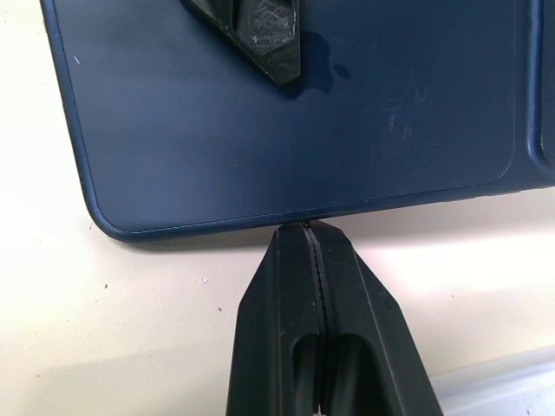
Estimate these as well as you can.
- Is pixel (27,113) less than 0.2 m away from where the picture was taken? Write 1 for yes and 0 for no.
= 1
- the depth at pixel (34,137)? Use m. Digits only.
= 0.092
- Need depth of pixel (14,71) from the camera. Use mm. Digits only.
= 92
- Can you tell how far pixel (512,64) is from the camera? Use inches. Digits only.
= 3.6
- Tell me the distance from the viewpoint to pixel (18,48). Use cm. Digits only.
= 9.3
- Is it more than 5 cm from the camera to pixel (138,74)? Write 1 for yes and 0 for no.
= 1
